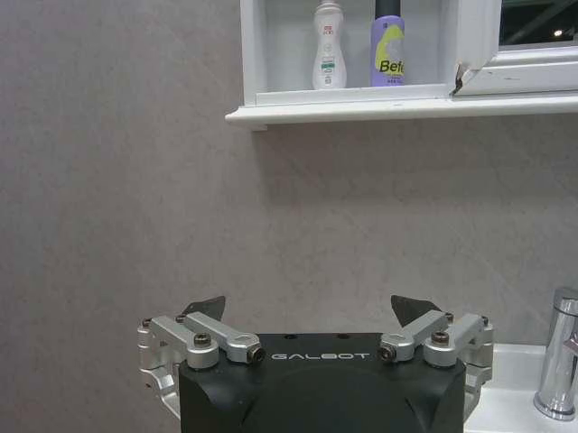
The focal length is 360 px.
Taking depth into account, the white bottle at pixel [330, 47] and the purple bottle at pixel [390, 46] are 8.4 centimetres apart.
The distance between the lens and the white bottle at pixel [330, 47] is 50.3 centimetres.
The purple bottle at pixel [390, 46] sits 47.9 centimetres from the camera.
